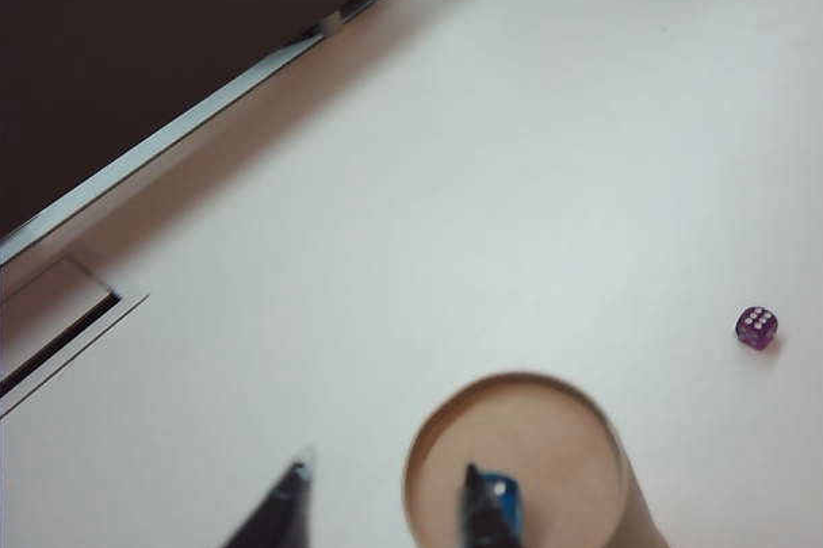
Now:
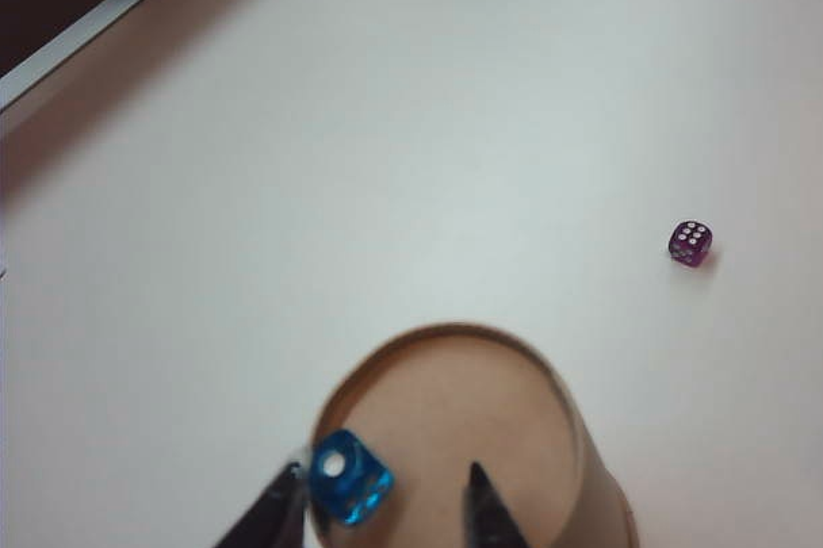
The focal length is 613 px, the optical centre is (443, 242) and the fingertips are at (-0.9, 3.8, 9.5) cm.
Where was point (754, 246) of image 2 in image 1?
[819, 336]
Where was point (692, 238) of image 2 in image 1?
[758, 323]
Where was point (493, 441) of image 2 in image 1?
[553, 473]
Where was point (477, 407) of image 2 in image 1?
[541, 444]
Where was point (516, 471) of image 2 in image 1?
[569, 499]
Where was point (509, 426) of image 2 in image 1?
[567, 462]
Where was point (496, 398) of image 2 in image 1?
[557, 438]
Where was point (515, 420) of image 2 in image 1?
[572, 457]
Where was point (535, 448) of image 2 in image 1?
[586, 482]
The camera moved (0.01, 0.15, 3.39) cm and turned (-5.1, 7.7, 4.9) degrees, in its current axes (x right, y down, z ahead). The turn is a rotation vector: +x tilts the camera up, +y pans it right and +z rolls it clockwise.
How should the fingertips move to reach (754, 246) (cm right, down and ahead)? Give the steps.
Same point in image 1: (819, 336)
Lens distortion: small
Corrected for the turn = (819, 336) rotated by (5.1, -7.7, -4.9) degrees = (715, 250)
Disparity in x = 715 − 754 = -39 px
Pixels from centre = 715 − 443 = 272 px
Depth = (focal length × move right − pixels from centre × move ahead) / disparity = (613 × 0.01 − 272 × 3.39) / (-39) = (6.13 − 922.08) / (-39) = -915.95 / (-39) = 23.5 cm
Right of the camera = (x − centre x) × depth / focal length = (754 − 443) × 23.5 / 613 = 11.9 cm
Down from the camera = (y − centre y) × depth / focal length = (246 − 242) × 23.5 / 613 = 0.2 cm
Offset = (right, down, depth) − fingertips = (11.9, 0.2, 23.5) − (-0.9, 3.8, 9.5) = (12.8, -3.6, 14.0) cm
Between the fingers? no
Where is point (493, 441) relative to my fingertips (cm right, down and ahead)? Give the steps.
Same point in image 1: (553, 473)
Lens distortion: small
Corrected for the turn = (553, 473) rotated by (5.1, -7.7, -4.9) degrees = (484, 403)
Disparity in y = 403 − 441 = -38 px
Pixels from centre = 403 − 242 = 161 px
Depth = (focal length × move down − pixels from centre × move ahead) / disparity = (613 × 0.15 − 161 × 3.39) / (-38) = (91.95 − 545.79) / (-38) = -453.84 / (-38) = 11.9 cm
Right of the camera = (x − centre x) × depth / focal length = (493 − 443) × 11.9 / 613 = 1.0 cm
Down from the camera = (y − centre y) × depth / focal length = (441 − 242) × 11.9 / 613 = 3.9 cm
Offset = (right, down, depth) − fingertips = (1.0, 3.9, 11.9) − (-0.9, 3.8, 9.5) = (1.9, 0.1, 2.4) cm
Between the fingers? no
